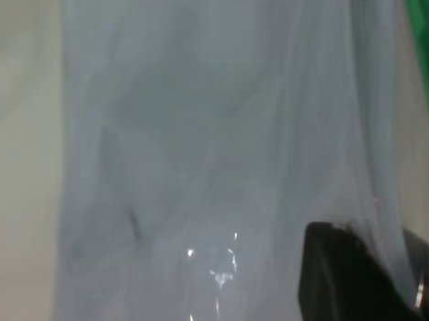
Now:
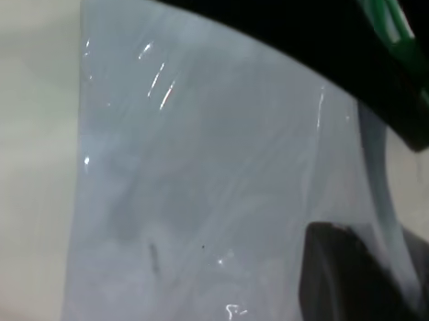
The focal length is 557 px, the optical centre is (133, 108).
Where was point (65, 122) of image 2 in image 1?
[45, 146]
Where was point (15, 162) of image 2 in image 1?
[8, 201]
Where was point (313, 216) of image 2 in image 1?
[308, 163]
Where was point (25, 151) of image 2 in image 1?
[15, 187]
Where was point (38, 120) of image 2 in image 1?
[19, 153]
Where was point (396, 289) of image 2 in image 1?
on the gripper
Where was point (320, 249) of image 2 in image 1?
on the gripper
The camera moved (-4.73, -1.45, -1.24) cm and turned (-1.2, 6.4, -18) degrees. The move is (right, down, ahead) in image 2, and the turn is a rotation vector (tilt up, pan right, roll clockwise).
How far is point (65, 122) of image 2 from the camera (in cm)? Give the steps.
Match in image 1: (45, 146)
Lens distortion: small
Corrected for the turn = (45, 146) rotated by (1.2, -6.4, 18) degrees = (-25, 96)
Shift in x = -25 − 65 = -90 px
Pixels from centre = -25 − 133 = -158 px
Depth = (focal length × move right − pixels from centre × move ahead) / shift = (557 × (-4.73) − (-158) × (-1.24)) / (-90) = (-2634.61 − 195.92) / (-90) = -2830.53 / (-90) = 31.5 cm
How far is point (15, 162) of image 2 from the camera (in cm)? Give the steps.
Match in image 1: (8, 201)
Lens distortion: small
Corrected for the turn = (8, 201) rotated by (1.2, -6.4, 18) degrees = (-80, 138)
Shift in x = -80 − 15 = -95 px
Pixels from centre = -80 − 133 = -213 px
Depth = (focal length × move right − pixels from centre × move ahead) / shift = (557 × (-4.73) − (-213) × (-1.24)) / (-95) = (-2634.61 − 264.12) / (-95) = -2898.73 / (-95) = 30.5 cm
